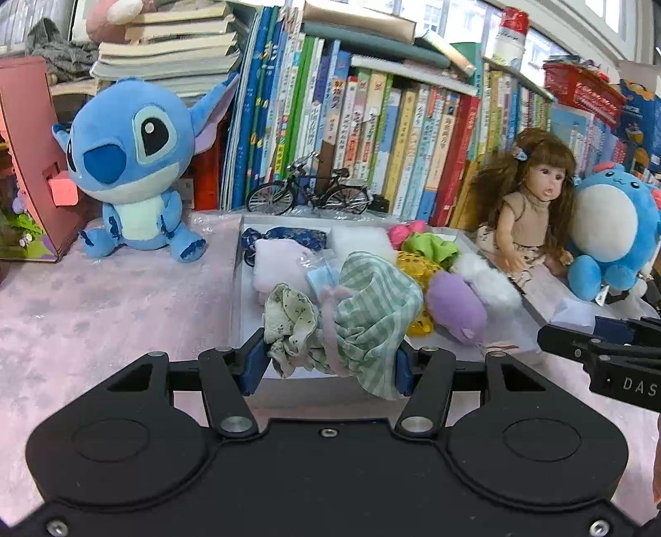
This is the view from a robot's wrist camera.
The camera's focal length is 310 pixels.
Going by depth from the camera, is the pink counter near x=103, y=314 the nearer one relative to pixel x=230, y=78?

Yes.

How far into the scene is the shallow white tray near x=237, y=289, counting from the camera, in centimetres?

Somewhere near 27.1 cm.

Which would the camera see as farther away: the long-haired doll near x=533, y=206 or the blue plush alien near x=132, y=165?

It's the long-haired doll.

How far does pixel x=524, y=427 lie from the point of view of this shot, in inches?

1.9 in from the camera.

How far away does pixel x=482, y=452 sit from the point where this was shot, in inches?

The camera is 1.8 in from pixel x=482, y=452.

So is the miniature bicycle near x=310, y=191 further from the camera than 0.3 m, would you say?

Yes.

